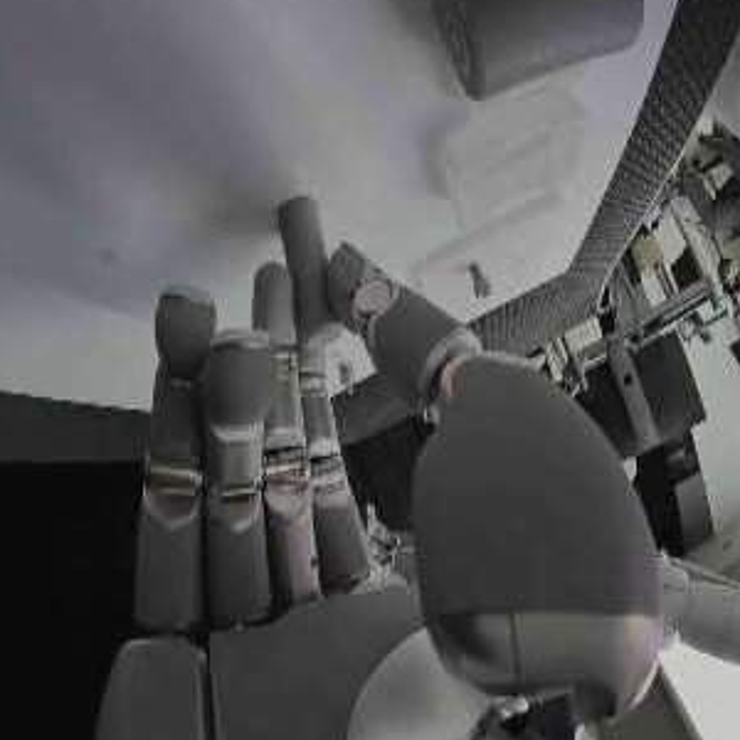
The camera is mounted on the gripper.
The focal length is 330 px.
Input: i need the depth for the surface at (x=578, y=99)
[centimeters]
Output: 12.4 cm
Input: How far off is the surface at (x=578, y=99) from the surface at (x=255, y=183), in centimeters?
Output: 15.4 cm
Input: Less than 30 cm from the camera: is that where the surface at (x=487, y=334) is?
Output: No
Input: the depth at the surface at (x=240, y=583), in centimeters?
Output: 7.2 cm
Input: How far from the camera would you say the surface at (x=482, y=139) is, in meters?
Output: 0.133 m
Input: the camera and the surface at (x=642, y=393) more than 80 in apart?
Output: No
